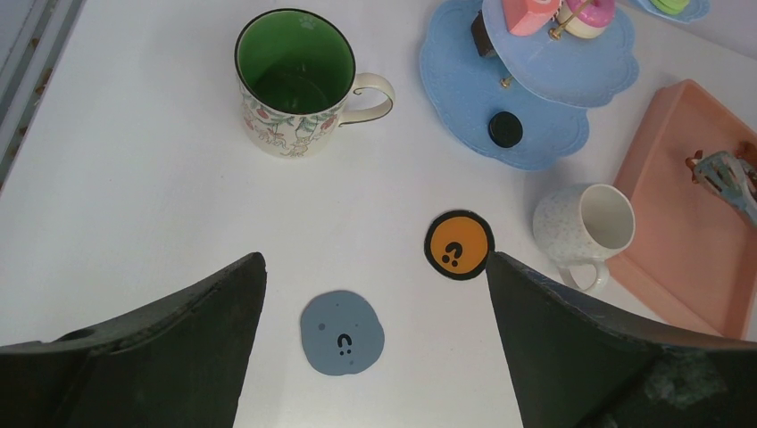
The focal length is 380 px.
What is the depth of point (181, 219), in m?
0.373
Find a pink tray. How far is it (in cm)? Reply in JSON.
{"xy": [685, 267], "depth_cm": 52.4}
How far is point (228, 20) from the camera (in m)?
0.430
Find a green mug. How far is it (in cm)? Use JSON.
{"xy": [298, 78], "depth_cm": 42.0}
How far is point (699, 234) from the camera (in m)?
0.544
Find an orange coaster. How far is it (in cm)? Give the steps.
Location: (458, 244)
Opposite edges: (443, 274), (474, 213)
Apparent size = √((474 − 443)² + (274 − 213)²) = 68 px
True size ≈ 8.4 cm
Distance = focal length × true size ÷ apparent size = 380 × 8.4 ÷ 68 = 46.9 cm
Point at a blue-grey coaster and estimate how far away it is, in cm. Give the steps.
Location: (340, 325)
Opposite edges: (339, 290), (346, 374)
Apparent size = √((346 − 339)² + (374 − 290)²) = 84 px
True size ≈ 8.3 cm
Distance = focal length × true size ÷ apparent size = 380 × 8.3 ÷ 84 = 37.5 cm
